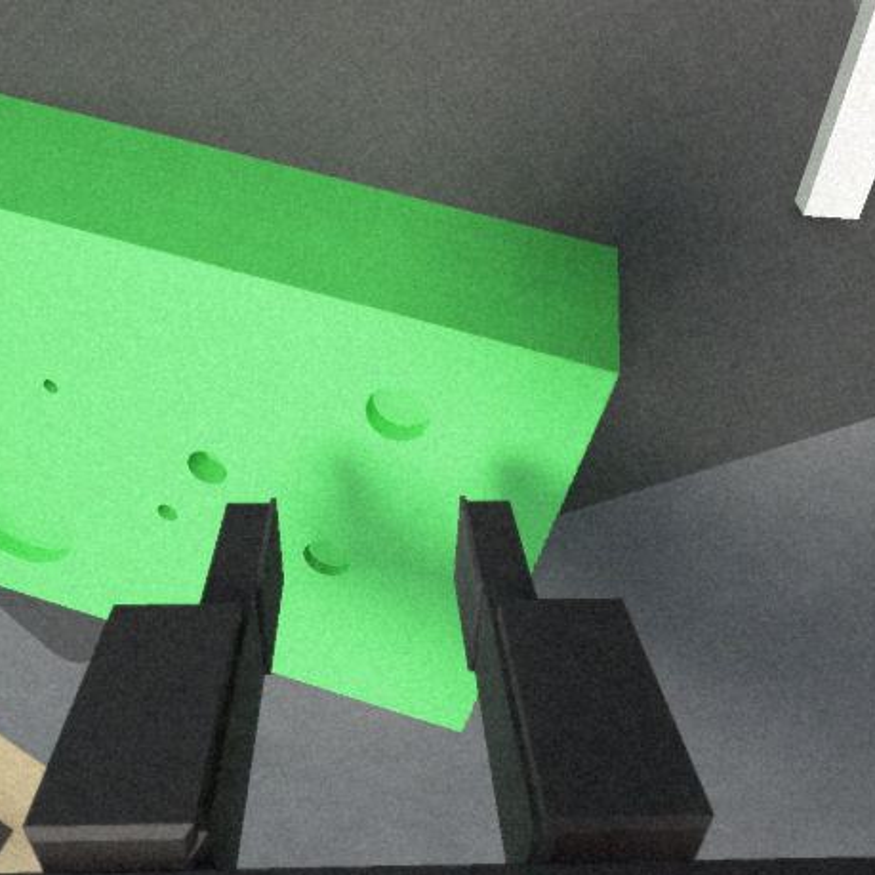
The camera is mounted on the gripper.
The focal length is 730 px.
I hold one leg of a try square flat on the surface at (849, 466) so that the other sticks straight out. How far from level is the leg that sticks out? 90 deg
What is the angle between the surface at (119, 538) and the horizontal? 0 deg
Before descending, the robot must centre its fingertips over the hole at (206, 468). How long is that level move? 6 centimetres
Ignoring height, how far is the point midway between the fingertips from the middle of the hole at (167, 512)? 8 centimetres
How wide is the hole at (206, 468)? 1 centimetre
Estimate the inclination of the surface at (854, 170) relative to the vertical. 90 deg
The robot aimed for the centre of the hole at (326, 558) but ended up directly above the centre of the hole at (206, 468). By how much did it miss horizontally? 4 centimetres
